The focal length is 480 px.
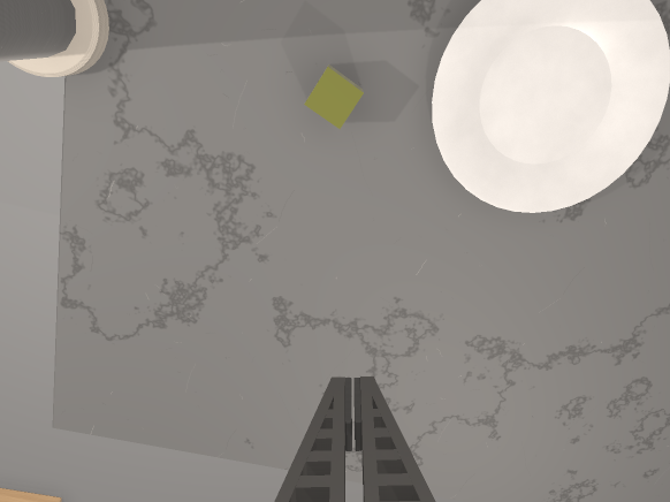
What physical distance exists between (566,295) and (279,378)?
31.3cm

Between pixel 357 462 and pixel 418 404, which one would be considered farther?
pixel 357 462

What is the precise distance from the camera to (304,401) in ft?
1.74

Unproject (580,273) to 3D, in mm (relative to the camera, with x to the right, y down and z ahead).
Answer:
(244, 23, 462)

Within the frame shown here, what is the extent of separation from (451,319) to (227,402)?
262 millimetres

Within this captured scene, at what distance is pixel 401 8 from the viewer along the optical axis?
0.37m

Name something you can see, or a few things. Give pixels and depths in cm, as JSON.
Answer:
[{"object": "block", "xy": [334, 97], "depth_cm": 36.7}, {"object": "plate", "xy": [552, 86], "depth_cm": 38.8}]

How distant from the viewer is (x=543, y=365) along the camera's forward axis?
0.51 metres

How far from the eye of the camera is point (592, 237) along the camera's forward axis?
446mm

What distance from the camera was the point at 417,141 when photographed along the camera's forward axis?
41.2cm

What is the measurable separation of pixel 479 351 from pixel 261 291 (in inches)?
9.35

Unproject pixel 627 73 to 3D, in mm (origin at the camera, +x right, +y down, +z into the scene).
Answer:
(239, -145, 378)

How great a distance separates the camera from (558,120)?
1.308 ft

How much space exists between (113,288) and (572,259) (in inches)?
17.69

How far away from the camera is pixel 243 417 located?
54.1cm

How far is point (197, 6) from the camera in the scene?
374 mm
